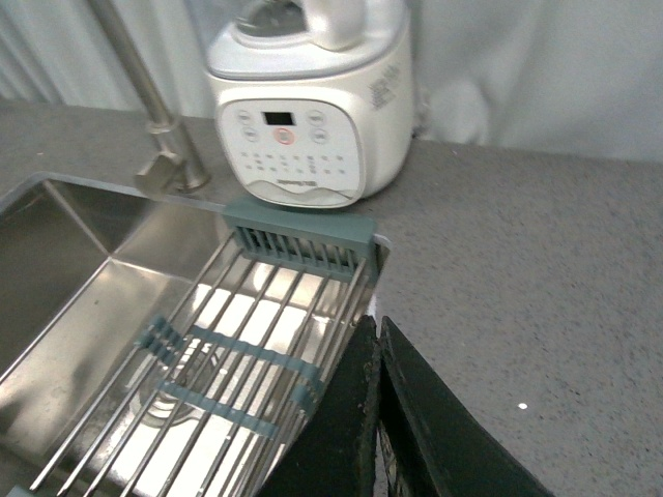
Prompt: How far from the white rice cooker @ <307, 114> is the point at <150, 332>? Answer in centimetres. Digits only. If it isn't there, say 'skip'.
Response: 26.9

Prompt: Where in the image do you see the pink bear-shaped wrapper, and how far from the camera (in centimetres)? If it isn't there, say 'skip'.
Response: skip

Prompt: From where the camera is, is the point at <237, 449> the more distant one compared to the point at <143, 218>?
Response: No

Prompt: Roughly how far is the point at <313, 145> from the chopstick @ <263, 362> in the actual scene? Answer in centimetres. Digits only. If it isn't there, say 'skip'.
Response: skip

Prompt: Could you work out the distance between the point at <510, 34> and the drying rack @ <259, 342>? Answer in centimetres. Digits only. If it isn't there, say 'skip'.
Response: 44.1

